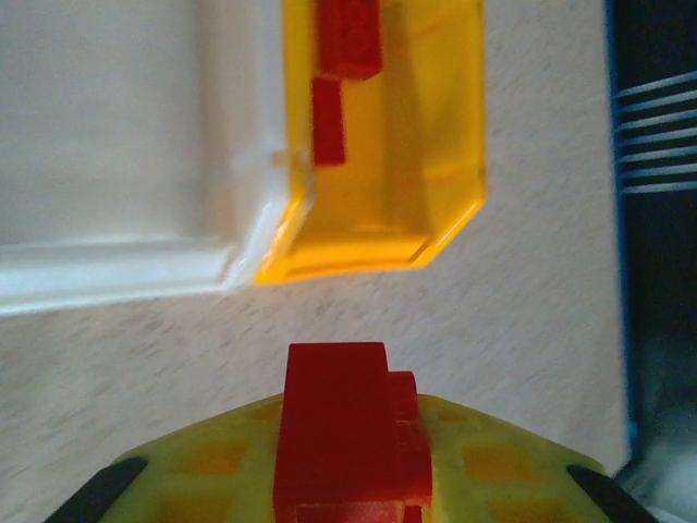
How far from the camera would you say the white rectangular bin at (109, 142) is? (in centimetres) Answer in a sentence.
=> The depth of the white rectangular bin at (109, 142) is 20.1 centimetres.
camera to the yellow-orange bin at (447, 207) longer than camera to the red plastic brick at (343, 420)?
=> yes
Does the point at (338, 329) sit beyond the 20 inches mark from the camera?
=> no
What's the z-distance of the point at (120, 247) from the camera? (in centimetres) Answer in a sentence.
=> From the lens, the point at (120, 247) is about 17.1 centimetres away.
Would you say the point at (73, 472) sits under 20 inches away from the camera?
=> yes
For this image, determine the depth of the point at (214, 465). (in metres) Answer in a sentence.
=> From the lens, the point at (214, 465) is about 0.066 metres away.
